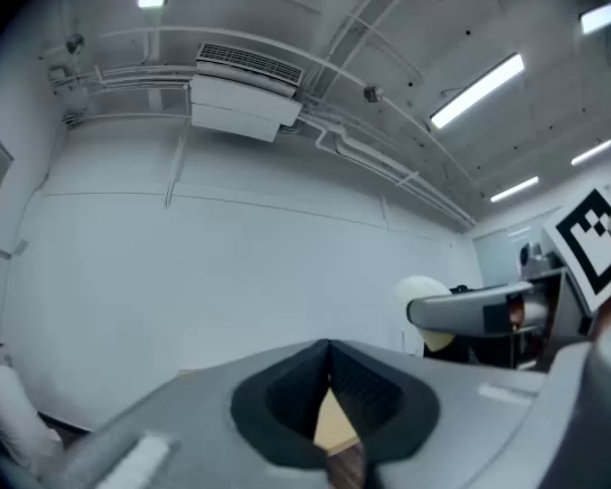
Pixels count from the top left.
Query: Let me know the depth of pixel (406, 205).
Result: Roughly 2.60 m.
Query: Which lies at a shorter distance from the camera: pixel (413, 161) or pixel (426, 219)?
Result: Pixel (413, 161).
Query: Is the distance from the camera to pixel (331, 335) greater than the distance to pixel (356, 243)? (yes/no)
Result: No.
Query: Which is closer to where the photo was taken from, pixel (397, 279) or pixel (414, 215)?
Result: Pixel (397, 279).
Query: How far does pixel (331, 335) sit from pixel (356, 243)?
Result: Roughly 0.99 m.
